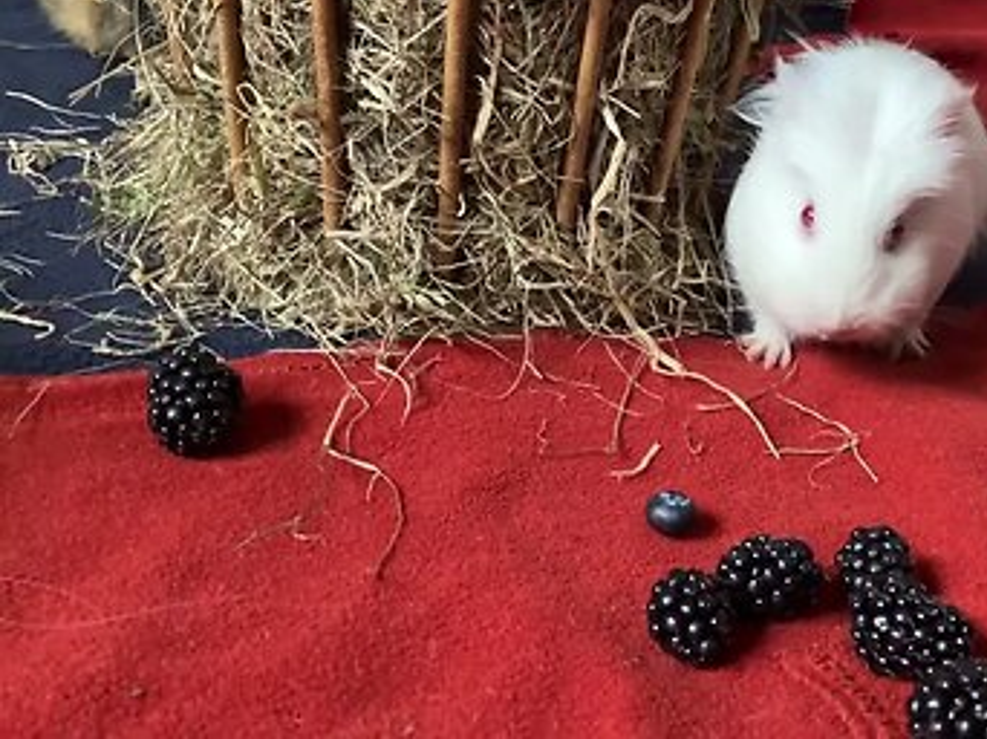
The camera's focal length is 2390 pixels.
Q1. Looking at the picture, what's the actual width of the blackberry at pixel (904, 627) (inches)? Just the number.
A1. 0.9

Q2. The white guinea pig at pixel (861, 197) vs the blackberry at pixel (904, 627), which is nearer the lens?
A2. blackberry

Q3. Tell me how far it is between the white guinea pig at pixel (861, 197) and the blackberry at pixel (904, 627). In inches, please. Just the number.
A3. 5.9

